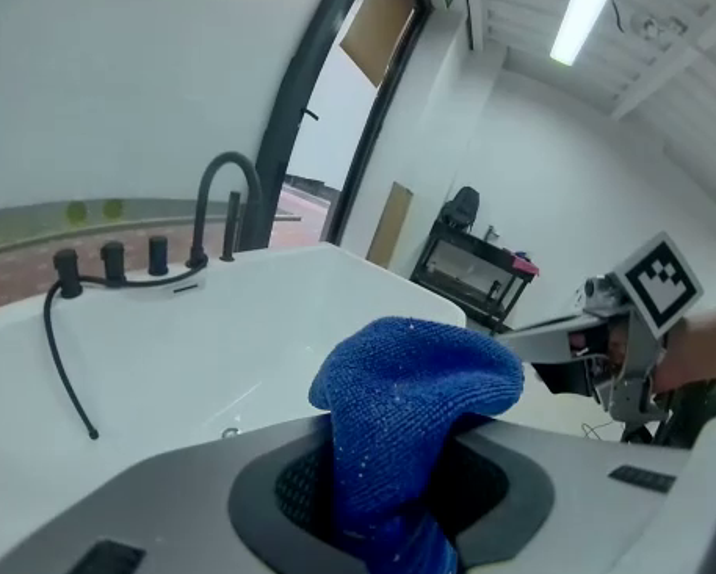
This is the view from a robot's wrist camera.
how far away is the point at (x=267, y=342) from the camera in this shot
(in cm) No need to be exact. 81
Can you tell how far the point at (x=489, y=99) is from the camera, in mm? 1784
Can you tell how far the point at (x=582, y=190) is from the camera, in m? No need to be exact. 1.67
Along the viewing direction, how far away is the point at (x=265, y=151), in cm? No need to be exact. 104
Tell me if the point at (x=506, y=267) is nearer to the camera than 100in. yes
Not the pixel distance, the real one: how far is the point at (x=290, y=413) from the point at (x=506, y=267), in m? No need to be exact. 1.81
